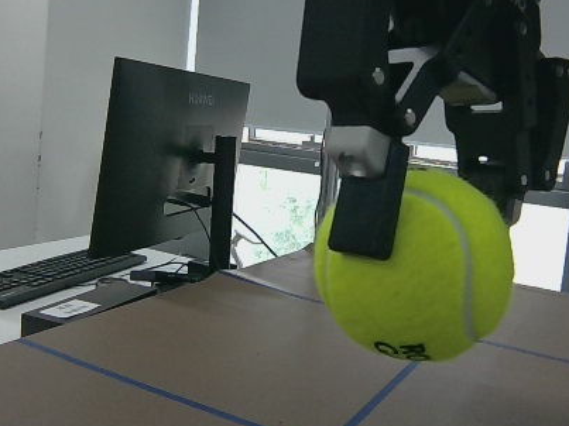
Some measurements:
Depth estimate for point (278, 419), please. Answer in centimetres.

63.9

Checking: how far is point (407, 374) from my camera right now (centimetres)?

77.3

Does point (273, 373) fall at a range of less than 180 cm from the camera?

Yes.

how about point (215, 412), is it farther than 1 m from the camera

No.

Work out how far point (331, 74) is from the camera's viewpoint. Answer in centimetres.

23.4

